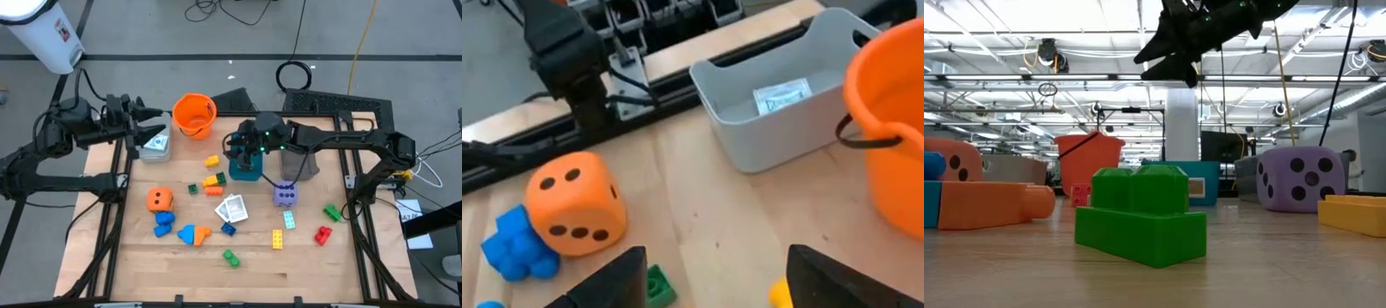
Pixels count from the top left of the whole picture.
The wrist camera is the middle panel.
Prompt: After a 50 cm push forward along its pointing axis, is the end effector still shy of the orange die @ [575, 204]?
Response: No.

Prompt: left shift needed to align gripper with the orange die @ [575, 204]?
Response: Yes.

